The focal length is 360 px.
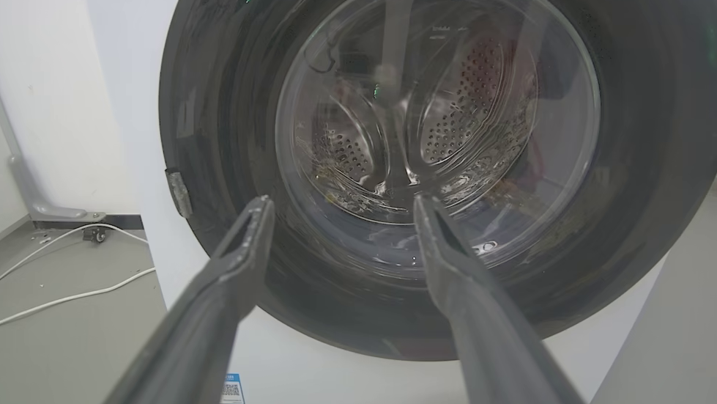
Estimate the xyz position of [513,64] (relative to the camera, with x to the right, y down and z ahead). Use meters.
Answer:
(0.151, -0.134, 0.343)

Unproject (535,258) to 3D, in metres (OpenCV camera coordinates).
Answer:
(0.195, 0.061, 0.399)

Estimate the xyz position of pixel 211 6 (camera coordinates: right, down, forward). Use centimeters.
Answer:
(-11.7, -15.6, 27.5)

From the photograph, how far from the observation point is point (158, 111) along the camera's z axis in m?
0.318

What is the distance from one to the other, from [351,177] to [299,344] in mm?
252

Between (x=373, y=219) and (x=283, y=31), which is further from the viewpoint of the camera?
(x=373, y=219)

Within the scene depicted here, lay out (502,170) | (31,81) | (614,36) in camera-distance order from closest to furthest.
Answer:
(614,36) → (502,170) → (31,81)

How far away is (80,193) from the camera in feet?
3.414

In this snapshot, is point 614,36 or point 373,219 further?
point 373,219

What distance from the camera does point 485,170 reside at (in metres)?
0.423

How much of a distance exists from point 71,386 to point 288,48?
0.783 meters

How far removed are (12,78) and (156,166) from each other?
888 mm

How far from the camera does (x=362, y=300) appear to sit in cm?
42.9

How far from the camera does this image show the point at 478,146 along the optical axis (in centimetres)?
41.2

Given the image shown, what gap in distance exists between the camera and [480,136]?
1.329 ft

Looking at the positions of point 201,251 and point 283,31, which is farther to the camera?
point 201,251

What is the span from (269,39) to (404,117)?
0.539 ft

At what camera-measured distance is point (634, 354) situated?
71.8cm

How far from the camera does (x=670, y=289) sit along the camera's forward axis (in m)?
0.862

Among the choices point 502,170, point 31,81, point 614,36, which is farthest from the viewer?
point 31,81

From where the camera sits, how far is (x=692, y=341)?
2.401ft

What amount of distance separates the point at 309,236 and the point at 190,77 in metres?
0.202

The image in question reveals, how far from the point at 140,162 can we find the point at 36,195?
1015mm
